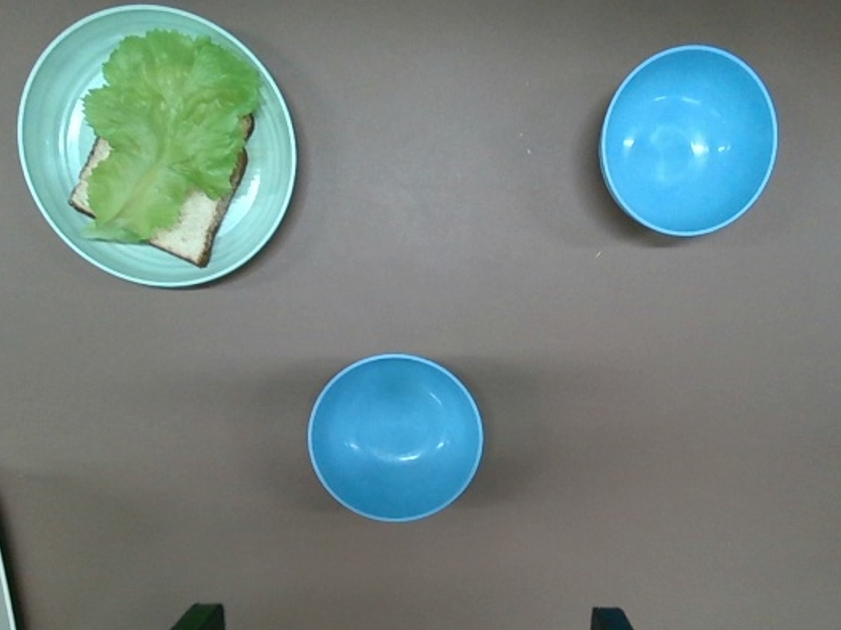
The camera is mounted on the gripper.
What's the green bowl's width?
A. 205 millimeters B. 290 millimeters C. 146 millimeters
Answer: A
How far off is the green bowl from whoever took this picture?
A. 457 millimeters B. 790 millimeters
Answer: A
